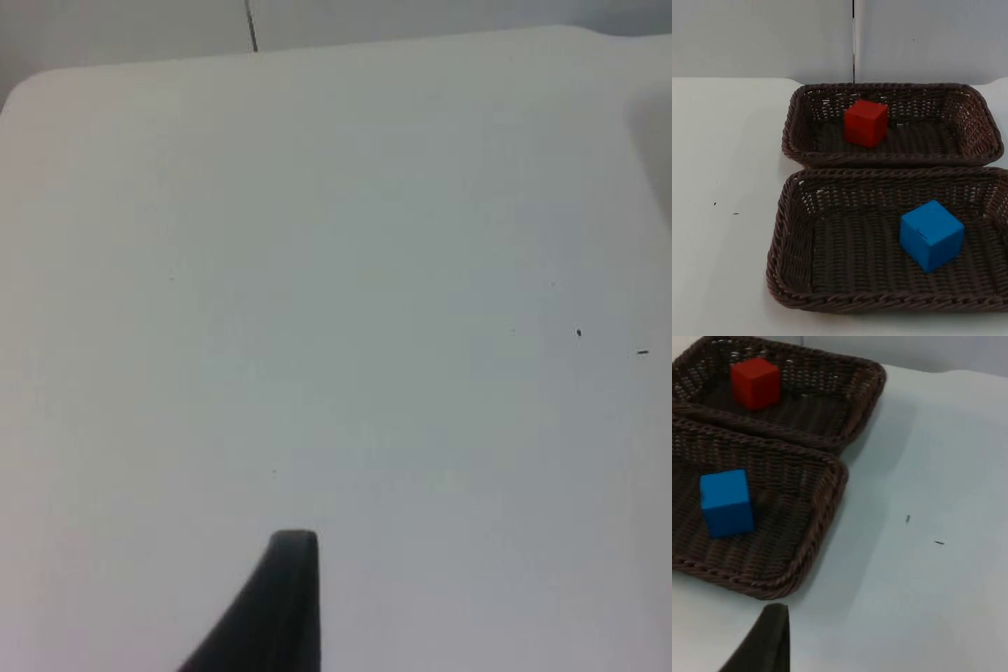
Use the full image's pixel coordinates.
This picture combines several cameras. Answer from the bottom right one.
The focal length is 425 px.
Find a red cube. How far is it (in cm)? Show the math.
Pixel: (753, 383)
Edge pixels: (750, 359), (763, 408)
Size in the image = sqrt((763 - 750)^2 + (408 - 359)^2) = 51 px
Real size: about 6.8 cm
Depth = focal length * real size / size in the image = 425 * 6.8 / 51 = 56.7 cm
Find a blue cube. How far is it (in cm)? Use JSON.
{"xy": [726, 504], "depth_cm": 44.0}
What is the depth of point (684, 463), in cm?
54.9
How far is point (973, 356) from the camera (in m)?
0.69
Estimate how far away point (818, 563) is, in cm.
46.0
